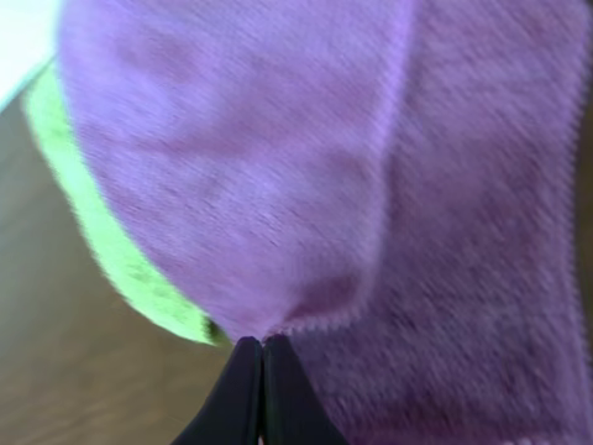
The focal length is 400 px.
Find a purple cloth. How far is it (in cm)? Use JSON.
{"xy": [326, 140], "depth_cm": 10.7}
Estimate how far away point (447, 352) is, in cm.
9.9
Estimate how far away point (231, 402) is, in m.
0.066
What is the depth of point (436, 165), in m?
0.103
